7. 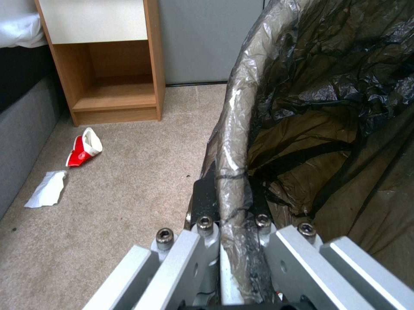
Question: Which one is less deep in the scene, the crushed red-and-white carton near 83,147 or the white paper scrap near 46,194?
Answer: The white paper scrap sits closer.

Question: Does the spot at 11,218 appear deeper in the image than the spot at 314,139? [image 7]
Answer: yep

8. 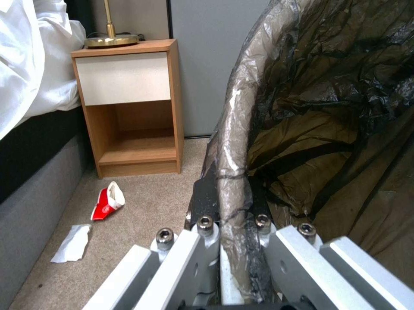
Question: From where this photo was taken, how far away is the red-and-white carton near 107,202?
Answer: 84.3 centimeters from the camera.

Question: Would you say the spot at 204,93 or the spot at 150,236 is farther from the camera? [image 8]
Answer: The spot at 204,93 is farther.

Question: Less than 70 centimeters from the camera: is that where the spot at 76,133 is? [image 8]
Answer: nope

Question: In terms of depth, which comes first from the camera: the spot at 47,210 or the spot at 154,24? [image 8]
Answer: The spot at 47,210, I think.

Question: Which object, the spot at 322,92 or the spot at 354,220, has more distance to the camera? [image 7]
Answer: The farther one is the spot at 354,220.

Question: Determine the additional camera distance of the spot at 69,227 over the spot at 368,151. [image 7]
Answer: Estimated 38.5 centimeters.

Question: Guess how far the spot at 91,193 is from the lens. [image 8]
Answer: Approximately 90.6 centimeters.

